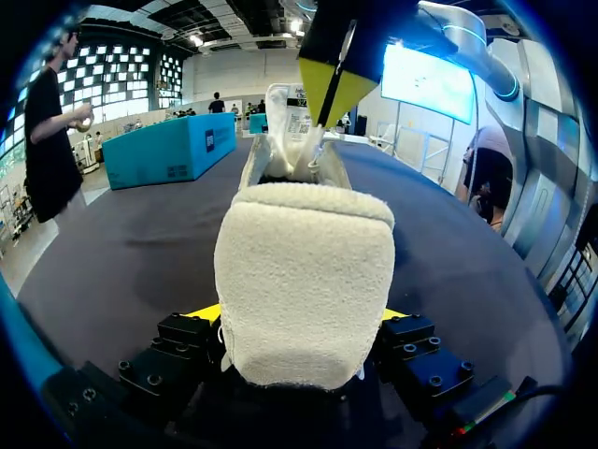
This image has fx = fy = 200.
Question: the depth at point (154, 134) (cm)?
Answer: About 30.1 cm

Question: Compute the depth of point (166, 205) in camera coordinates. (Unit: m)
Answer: About 0.280 m

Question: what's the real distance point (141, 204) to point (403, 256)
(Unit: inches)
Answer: About 16.9 in

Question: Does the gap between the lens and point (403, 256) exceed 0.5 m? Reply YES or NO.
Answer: NO

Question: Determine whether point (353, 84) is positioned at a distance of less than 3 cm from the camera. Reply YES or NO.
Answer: NO

